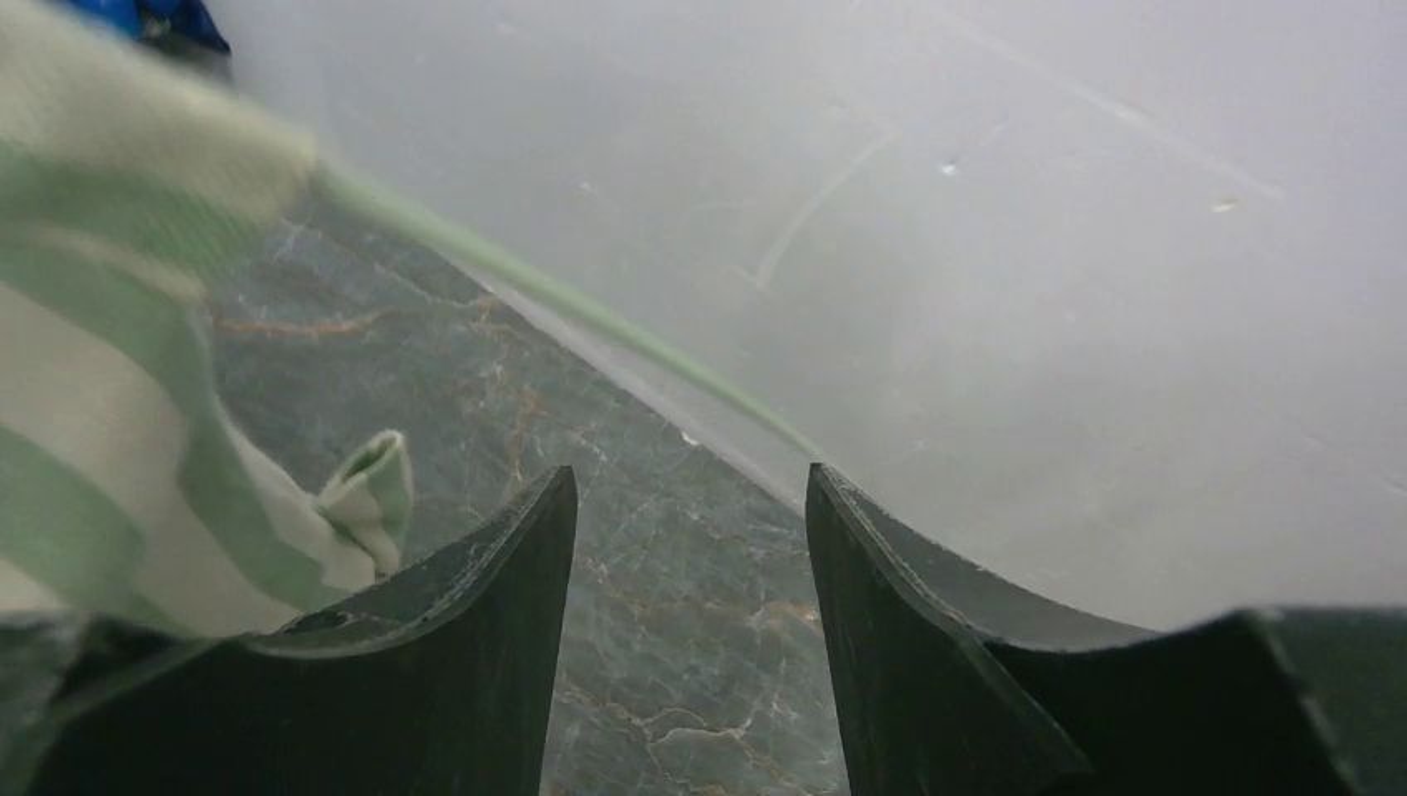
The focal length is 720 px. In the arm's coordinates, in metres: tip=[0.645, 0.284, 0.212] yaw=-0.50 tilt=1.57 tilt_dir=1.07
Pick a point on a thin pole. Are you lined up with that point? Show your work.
Thin pole: pixel (564, 299)
Where the gripper would land if it went straight down: (578, 725)
Error right in the image ≈ -0.032 m
Error up in the image ≈ 0.211 m
Image right, in the arm's axes = (cos(yaw), sin(yaw)) = (cos(-0.50), sin(-0.50)) = (0.878, -0.479)
Image up, in the arm's axes = (-sin(yaw), cos(yaw)) = (0.479, 0.878)
Move = error right × image right + error up × image up = -0.032 × (0.878, -0.479) + 0.211 × (0.479, 0.878) = (0.073, 0.201) m
New position = tip + move = (0.645, 0.284) + (0.073, 0.201) = (0.718, 0.485) m
Distance to move = √(0.073² + 0.201²) = 0.214 m
Lined up (within 0.02 m)? 0.214 ≥ 0.02, so no
